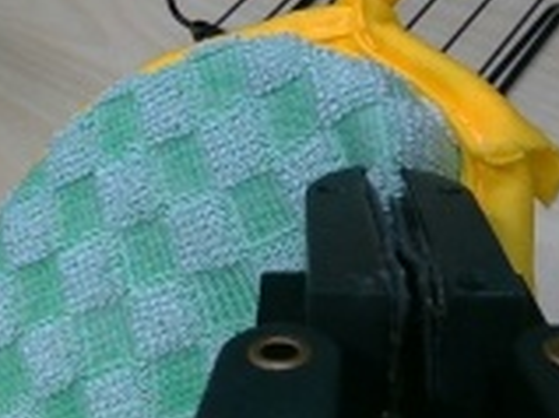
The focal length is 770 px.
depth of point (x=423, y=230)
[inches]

3.5 inches.

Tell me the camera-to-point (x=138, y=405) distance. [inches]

4.7 inches.

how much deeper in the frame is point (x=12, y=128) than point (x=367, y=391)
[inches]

10.9 inches.

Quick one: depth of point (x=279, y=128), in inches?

5.1 inches.

